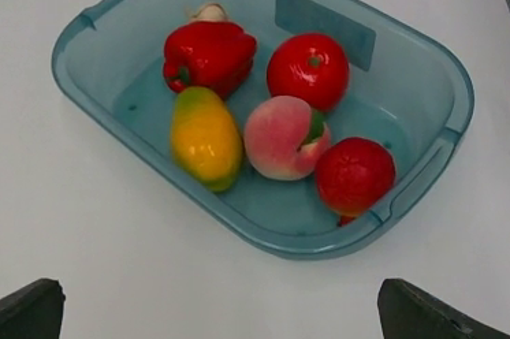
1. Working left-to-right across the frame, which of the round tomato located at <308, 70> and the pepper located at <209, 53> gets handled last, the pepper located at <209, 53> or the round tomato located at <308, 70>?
the round tomato
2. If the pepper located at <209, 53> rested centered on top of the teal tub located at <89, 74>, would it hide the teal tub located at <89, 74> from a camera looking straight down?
no
